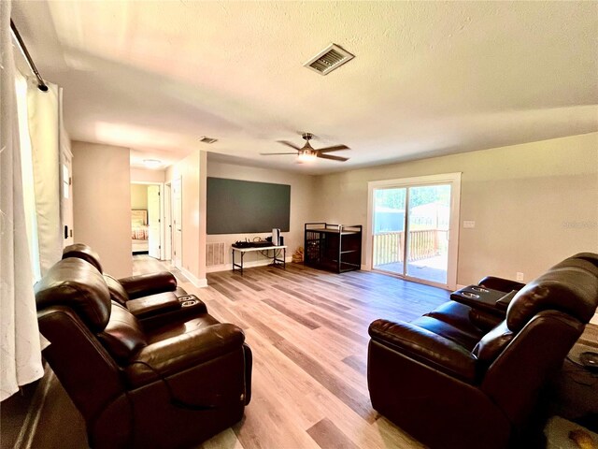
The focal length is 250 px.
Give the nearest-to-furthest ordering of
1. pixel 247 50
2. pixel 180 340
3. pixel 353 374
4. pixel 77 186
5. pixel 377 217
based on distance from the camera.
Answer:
pixel 180 340, pixel 247 50, pixel 353 374, pixel 77 186, pixel 377 217

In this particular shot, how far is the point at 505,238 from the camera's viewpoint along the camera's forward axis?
387cm

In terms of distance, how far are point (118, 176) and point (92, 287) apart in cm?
393

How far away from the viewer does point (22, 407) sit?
1.56 m

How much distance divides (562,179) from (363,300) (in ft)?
10.1

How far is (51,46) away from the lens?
163 cm

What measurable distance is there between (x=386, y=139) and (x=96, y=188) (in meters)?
4.58

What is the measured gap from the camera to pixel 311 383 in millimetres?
1946

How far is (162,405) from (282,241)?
4.90 m

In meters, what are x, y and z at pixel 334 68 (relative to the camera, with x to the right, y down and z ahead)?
(0.25, -1.11, 1.83)

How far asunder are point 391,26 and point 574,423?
2.22 m

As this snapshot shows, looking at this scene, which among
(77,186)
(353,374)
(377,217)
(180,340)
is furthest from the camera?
(377,217)

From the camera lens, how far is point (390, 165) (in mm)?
5328

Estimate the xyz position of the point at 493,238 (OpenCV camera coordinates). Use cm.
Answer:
(305, 23, 399)

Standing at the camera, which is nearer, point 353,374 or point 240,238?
point 353,374

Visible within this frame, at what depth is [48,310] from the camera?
982 millimetres

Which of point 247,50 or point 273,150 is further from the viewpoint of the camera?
point 273,150

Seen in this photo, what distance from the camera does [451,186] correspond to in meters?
4.46

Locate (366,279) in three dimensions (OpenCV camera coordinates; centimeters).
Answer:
(135, 109, 507)

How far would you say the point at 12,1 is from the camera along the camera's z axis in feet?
4.16

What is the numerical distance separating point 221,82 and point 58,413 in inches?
101

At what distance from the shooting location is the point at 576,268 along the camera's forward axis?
140cm

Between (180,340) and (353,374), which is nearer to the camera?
(180,340)
